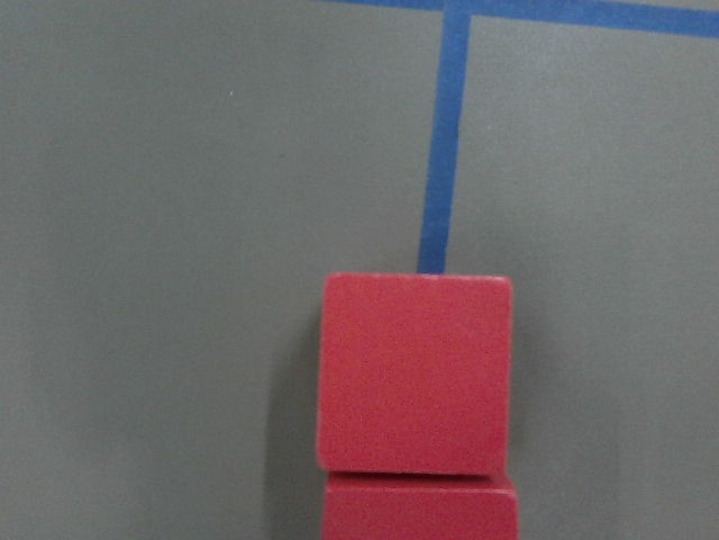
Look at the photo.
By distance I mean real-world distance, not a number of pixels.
**Give me the direct distance from the point at column 301, row 452 to the point at column 61, row 300.**
approx. 101 mm

**The point at column 130, row 59 is how far from the camera?**
approx. 188 mm

**depth from camera for the point at column 417, row 260**
approx. 184 mm

**400 mm: is the point at column 61, row 300 farther than that from the camera?**
no

**Checking: how far is the point at column 504, row 89 from the point at column 417, row 260?**
approx. 70 mm

**How far is the point at column 136, row 217 to the point at column 130, row 59?**
approx. 58 mm

**What's the distance to the point at column 136, row 217 from the camera position?**
approx. 185 mm

**From this vantage point, how far off is the point at column 504, row 89?**
approx. 187 mm

